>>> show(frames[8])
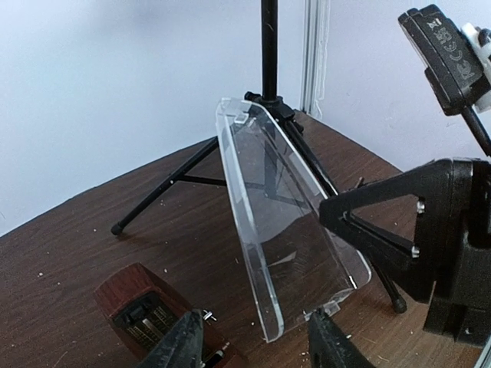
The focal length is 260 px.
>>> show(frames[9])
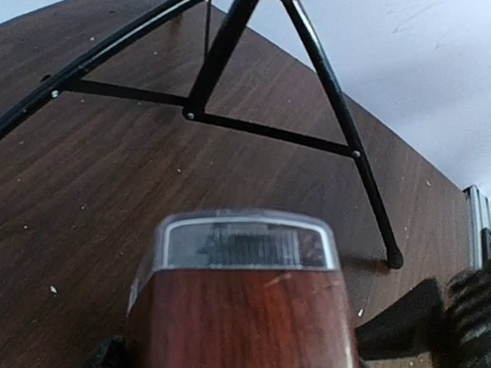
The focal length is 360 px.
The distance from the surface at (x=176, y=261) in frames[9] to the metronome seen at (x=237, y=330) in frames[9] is 1.6 centimetres.
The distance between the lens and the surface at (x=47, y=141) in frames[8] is 40.1 centimetres.
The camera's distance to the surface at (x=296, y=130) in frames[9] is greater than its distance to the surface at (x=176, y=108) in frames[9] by 7.4 centimetres.
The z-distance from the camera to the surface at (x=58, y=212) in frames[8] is 45.2 centimetres.
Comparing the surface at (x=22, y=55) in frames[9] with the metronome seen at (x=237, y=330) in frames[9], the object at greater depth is the surface at (x=22, y=55) in frames[9].
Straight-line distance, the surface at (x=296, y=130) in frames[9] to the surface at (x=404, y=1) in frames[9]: 30.5 centimetres.
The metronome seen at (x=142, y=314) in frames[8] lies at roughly 13.1 centimetres from the camera.
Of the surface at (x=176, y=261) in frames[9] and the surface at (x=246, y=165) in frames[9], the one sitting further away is the surface at (x=246, y=165) in frames[9].
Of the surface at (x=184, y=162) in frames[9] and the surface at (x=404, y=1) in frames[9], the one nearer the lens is the surface at (x=184, y=162) in frames[9].
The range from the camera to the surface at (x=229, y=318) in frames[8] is 30.6 centimetres.
